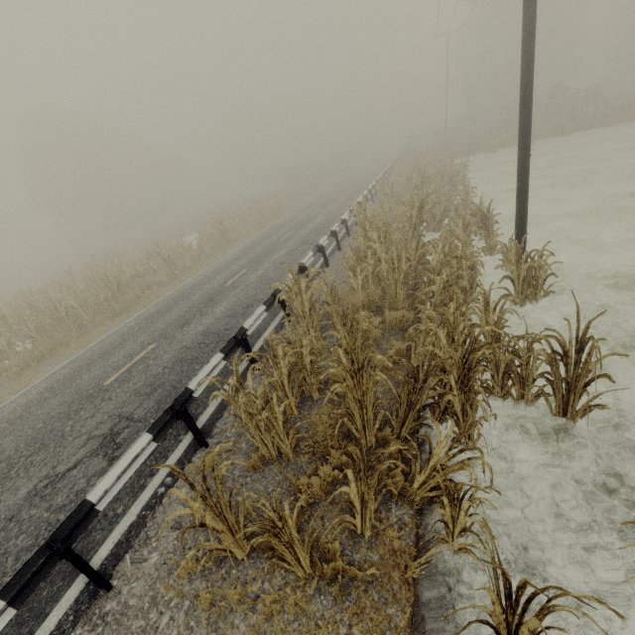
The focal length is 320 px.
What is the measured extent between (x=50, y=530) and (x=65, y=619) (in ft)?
4.75

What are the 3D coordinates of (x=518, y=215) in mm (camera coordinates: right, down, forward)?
(5423, -2745, 8570)

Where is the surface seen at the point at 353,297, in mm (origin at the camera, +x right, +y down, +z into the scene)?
(885, -497, 7758)

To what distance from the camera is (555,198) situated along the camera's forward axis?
14.4m

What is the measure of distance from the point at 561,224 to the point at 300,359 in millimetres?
11777

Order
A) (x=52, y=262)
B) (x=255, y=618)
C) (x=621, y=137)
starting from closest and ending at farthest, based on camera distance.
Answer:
(x=255, y=618) < (x=621, y=137) < (x=52, y=262)

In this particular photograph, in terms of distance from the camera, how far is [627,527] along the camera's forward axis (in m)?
3.40

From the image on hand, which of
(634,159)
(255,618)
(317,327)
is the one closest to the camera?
(255,618)

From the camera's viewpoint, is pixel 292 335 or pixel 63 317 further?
pixel 63 317

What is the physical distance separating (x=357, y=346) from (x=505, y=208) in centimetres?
1515

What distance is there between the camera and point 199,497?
3141 mm

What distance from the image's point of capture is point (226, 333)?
8.67 meters

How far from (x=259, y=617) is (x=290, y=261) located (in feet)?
38.0

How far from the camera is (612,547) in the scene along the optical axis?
3.29 meters

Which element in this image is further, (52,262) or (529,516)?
(52,262)

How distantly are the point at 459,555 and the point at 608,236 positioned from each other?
422 inches

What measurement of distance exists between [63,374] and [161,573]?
26.3ft

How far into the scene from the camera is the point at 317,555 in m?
3.47

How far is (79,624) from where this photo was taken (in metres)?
3.46

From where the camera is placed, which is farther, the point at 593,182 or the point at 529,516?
the point at 593,182

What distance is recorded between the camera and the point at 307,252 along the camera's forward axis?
13961 mm
